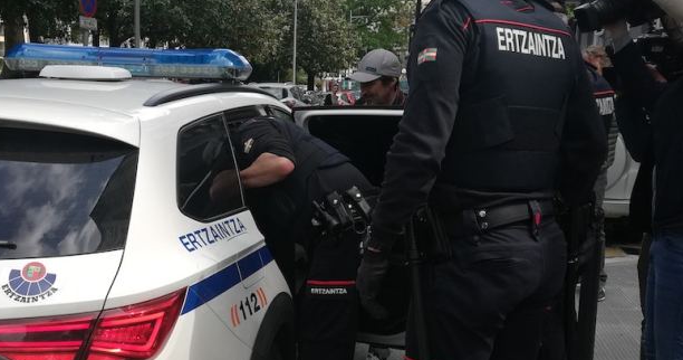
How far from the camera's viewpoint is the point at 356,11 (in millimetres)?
60680

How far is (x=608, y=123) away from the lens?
3.73 metres

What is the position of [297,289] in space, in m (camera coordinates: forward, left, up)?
(3.40, 0.22, -0.55)

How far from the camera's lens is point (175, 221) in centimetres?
206

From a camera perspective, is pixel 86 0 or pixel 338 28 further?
pixel 338 28

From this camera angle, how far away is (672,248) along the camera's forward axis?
8.62 feet

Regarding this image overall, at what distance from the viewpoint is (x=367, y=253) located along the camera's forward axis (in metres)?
2.26

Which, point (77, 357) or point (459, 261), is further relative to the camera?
point (459, 261)

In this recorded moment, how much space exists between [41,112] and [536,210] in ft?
5.28

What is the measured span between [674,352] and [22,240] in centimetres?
238

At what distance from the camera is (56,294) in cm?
166

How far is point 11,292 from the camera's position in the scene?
1642mm

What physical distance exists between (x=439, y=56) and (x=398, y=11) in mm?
59901

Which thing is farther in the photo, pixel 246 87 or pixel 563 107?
pixel 246 87

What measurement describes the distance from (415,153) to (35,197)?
3.63ft

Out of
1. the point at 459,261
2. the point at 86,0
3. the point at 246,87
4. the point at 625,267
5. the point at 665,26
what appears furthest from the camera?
the point at 86,0

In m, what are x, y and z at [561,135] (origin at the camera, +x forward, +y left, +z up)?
(2.53, -0.81, 0.16)

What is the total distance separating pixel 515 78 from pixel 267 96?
1.64 m

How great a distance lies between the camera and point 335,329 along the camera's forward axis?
2970 millimetres

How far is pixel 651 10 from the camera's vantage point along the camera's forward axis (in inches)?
96.4

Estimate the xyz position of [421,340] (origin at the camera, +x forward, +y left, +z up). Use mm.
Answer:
(2228, -259, -523)

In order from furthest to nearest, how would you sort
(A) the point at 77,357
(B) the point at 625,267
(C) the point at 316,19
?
(C) the point at 316,19 → (B) the point at 625,267 → (A) the point at 77,357

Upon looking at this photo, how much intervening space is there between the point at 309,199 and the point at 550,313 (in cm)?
114
